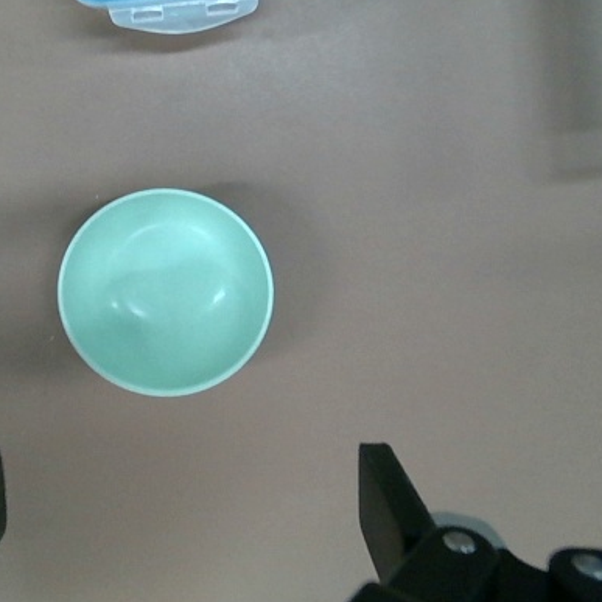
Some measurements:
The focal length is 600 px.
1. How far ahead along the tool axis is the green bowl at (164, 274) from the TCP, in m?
Something like 0.252 metres.
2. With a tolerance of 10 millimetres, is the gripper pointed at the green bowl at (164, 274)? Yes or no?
No.
